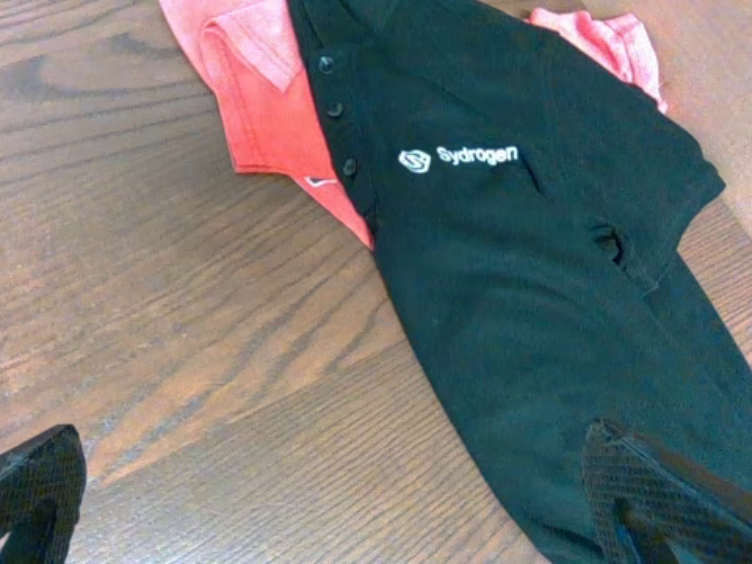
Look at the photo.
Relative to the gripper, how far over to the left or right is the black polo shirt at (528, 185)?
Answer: About 0.139 m to the right, I think.
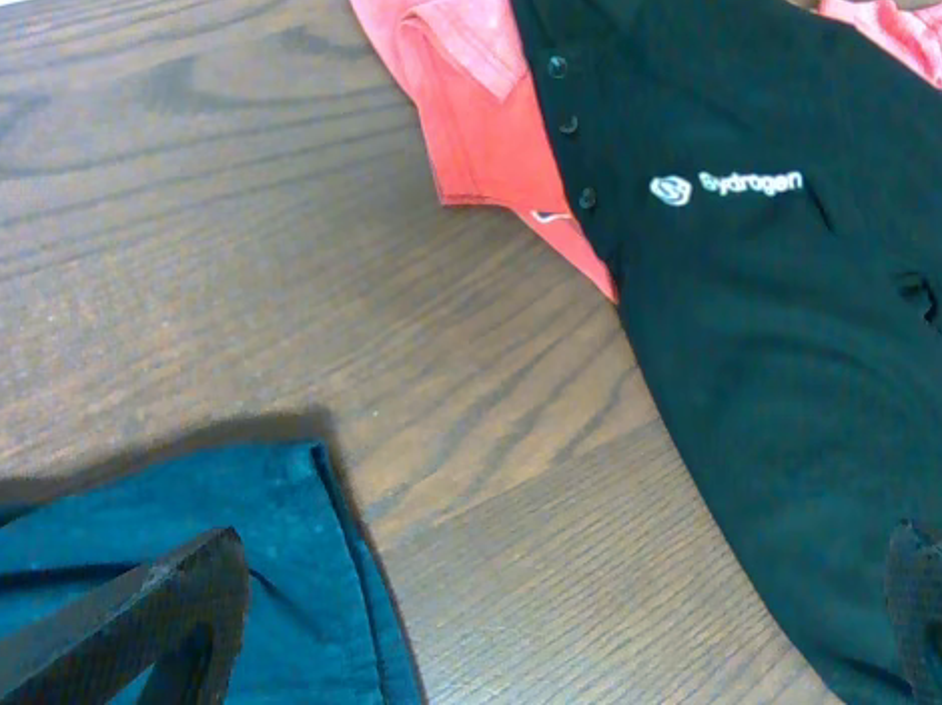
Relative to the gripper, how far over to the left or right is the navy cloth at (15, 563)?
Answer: About 0.216 m to the left, I think.
